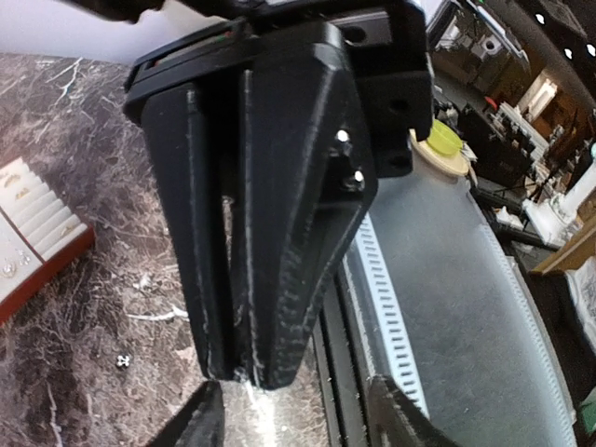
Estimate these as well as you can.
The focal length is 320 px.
### What distance separates the spot at pixel <153, 301> from the camera in m?
0.270

### how far away is the spot at pixel <153, 356> from the camera in this shot
Measure in m.
0.238

### how far away is the spot at pixel <495, 103> from the camera in this shot
Measure in m.
4.575

### Could you estimate how far the spot at pixel <343, 129> is from the camera in m?
0.082

